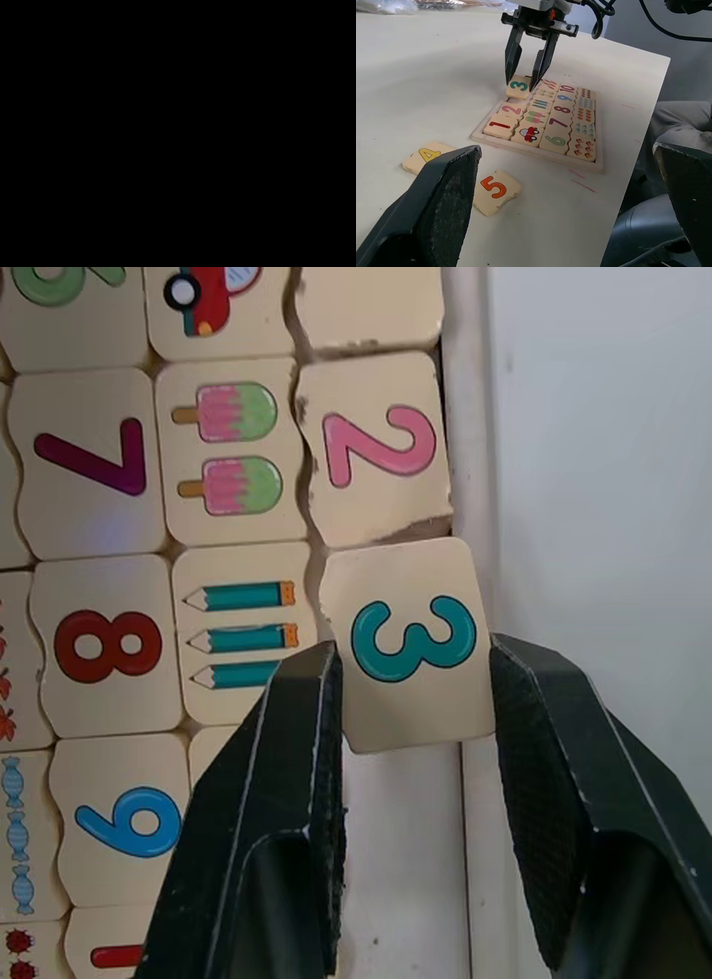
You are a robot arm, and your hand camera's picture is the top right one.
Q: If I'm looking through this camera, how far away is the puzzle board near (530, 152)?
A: 239 mm
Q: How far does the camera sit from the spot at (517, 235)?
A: 167 mm
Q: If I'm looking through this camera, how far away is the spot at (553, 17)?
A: 308 mm
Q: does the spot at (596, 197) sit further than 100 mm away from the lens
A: Yes
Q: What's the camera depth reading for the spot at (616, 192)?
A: 220 mm
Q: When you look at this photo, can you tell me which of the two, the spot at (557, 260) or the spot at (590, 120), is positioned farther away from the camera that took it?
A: The spot at (590, 120)
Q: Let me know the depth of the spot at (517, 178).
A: 211 mm
